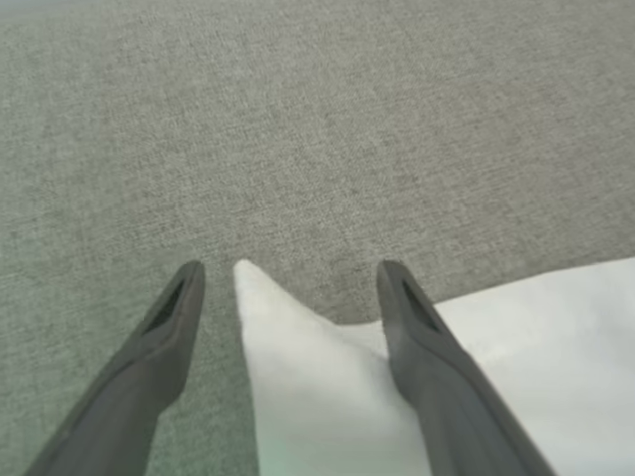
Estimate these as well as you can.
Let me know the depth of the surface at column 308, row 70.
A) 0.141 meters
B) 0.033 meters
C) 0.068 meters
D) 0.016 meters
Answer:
A
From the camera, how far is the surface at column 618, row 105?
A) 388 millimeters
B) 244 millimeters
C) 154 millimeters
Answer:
C
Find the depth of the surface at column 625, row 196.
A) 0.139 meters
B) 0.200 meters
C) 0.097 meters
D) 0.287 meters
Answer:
A
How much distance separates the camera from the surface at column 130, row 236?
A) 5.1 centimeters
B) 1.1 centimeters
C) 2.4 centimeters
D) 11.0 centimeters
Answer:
D
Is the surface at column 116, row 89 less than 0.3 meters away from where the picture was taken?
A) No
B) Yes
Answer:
B
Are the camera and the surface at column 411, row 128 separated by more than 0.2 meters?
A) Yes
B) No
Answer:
B
